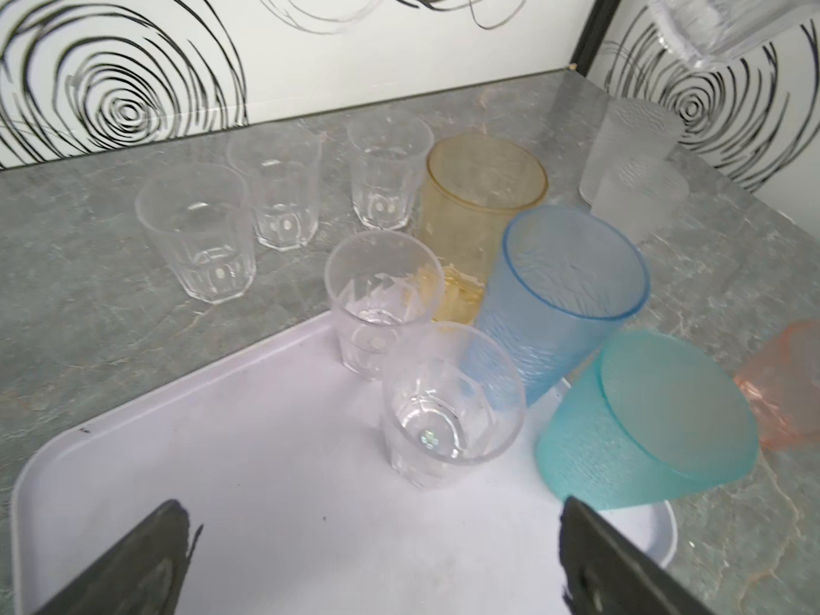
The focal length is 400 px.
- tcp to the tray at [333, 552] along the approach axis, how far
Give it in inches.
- The axial distance from the jaws to the tray at [333, 552] is 3.8 inches.
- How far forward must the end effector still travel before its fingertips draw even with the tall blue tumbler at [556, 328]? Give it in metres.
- The gripper's remaining advance to be level with the tall blue tumbler at [556, 328] is 0.121 metres.
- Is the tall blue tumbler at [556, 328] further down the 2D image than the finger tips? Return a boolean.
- False.
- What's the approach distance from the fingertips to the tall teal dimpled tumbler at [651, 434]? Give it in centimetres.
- Along the gripper's pointing direction, the tall teal dimpled tumbler at [651, 434] lies ahead of the fingertips by 8.1 centimetres.
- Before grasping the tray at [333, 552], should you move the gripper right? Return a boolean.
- False
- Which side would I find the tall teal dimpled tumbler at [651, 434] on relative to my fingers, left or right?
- Relative to the gripper, the tall teal dimpled tumbler at [651, 434] is on the right.
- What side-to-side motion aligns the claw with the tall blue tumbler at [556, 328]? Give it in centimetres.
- The lateral move that lines the hand up with the tall blue tumbler at [556, 328] is 10.1 centimetres to the right.
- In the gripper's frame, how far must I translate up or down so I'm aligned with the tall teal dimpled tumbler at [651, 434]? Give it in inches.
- The up/down offset of the tall teal dimpled tumbler at [651, 434] from the tool axis, in the end effector's frame, is 2.3 inches down.
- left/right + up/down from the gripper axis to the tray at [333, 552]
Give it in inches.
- The in-plane displacement from the gripper axis to the tray at [333, 552] amounts to 1.0 inches to the left and 6.6 inches down.
